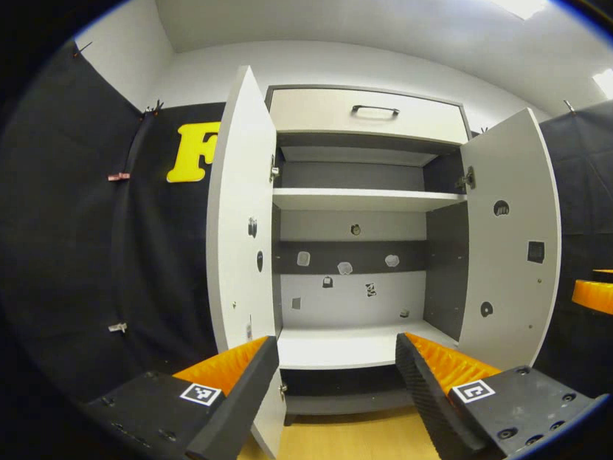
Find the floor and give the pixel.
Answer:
[350, 450]

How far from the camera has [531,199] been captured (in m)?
0.256

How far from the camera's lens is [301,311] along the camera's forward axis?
787mm

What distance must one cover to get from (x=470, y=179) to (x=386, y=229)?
371 mm

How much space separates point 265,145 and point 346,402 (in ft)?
2.466

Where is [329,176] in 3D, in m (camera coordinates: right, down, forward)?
(0.075, -0.206, 0.798)

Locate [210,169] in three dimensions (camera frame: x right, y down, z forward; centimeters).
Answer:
(-39.1, -27.0, 87.9)

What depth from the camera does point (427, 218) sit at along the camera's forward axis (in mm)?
757

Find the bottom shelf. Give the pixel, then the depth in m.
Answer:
(350,346), 0.592 m

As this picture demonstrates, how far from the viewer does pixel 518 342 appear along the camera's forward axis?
24.5cm

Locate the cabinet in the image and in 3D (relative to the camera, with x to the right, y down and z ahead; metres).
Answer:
[350, 253], at (0.146, 0.090, 0.784)

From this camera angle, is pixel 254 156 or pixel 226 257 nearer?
pixel 226 257

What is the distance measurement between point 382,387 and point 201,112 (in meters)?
1.393

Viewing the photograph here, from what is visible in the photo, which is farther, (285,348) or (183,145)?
(183,145)

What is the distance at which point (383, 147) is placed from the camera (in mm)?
579

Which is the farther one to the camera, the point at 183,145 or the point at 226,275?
the point at 183,145

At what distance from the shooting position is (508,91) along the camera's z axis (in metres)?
1.381

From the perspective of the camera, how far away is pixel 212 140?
0.889m

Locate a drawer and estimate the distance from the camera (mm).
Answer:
(369, 114), 504 mm

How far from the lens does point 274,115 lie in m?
0.509

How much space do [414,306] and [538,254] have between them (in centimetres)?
59.7
